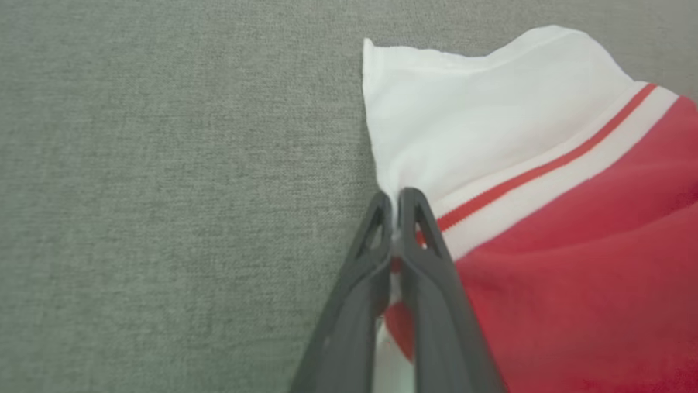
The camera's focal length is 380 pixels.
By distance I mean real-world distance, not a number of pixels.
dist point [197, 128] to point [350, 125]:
6.0 cm.
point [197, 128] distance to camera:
15.3 cm.
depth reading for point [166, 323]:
12.1 cm.
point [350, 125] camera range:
15.8 cm.
